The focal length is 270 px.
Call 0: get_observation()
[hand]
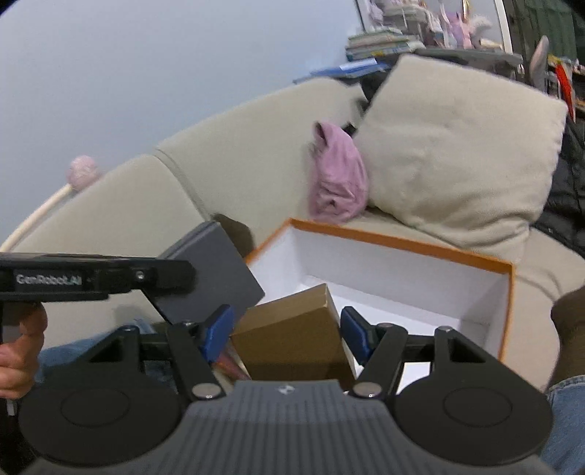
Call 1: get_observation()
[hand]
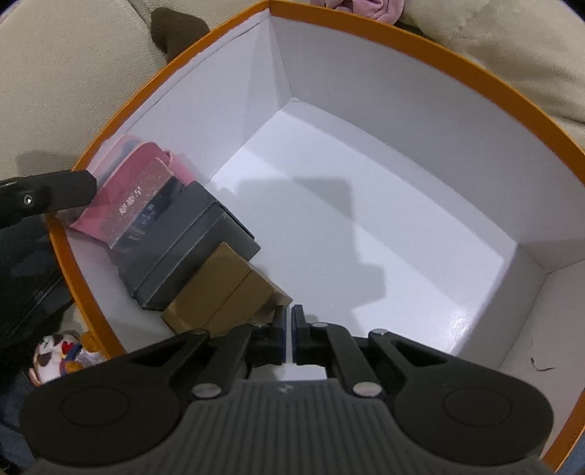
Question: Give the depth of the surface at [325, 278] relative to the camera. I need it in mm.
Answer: 215mm

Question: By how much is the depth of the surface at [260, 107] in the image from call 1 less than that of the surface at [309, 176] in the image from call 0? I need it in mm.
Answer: 340mm

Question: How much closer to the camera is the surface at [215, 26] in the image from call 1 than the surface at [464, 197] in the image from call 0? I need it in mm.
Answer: 114mm

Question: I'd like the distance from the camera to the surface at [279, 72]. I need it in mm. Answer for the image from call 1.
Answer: 232mm

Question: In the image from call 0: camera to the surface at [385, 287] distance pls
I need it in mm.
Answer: 349mm

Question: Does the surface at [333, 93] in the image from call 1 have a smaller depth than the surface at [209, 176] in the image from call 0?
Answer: yes

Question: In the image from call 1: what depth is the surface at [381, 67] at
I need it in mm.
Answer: 165mm

